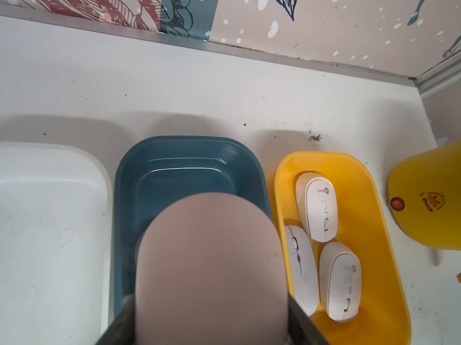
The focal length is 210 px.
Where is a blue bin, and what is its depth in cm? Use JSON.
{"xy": [172, 168], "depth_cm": 28.3}
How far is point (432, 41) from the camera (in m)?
0.446
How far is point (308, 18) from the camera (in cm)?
38.0
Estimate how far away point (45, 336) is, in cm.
21.1
